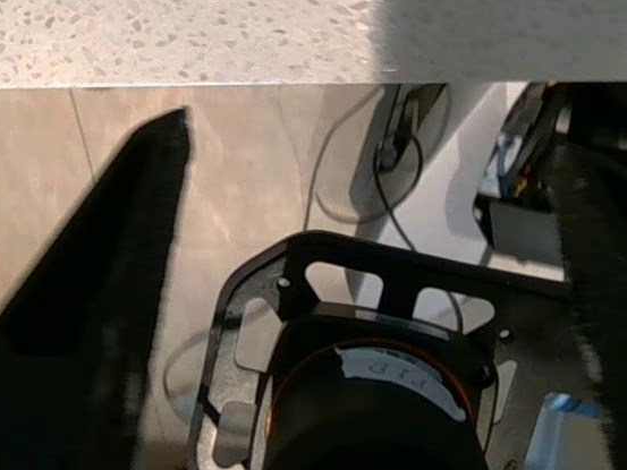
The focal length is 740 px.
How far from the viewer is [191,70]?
0.873 feet

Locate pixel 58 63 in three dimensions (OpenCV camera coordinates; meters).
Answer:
(-0.094, -0.064, 0.269)

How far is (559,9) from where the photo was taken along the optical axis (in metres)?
0.24

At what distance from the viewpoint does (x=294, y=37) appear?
255 millimetres

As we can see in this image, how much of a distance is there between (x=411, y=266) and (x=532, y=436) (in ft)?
0.33

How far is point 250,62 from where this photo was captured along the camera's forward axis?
262 mm

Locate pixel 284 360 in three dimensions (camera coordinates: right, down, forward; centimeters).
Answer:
(-1.3, 5.5, 33.3)

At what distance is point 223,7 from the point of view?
0.823 feet

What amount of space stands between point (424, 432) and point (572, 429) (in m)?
0.13

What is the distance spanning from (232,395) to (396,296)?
9.0 cm

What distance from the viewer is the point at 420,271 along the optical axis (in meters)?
0.33

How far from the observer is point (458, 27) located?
0.811ft

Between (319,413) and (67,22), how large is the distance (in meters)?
0.17

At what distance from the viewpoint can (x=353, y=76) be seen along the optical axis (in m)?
0.26

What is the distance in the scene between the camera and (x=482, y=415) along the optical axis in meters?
0.35

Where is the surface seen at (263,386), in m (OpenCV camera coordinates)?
(-0.022, 0.068, 0.342)
